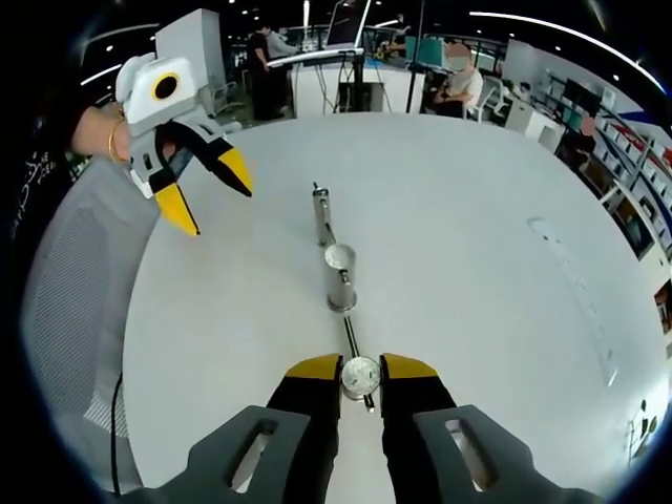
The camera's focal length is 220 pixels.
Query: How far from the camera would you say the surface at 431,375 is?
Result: 84 mm.
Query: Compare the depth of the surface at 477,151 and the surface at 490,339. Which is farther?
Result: The surface at 477,151 is the farther one.
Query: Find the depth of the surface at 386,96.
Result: 1636 mm from the camera.
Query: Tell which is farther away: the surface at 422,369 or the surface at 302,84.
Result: The surface at 302,84.
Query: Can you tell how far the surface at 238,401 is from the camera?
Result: I'd estimate 133 mm.
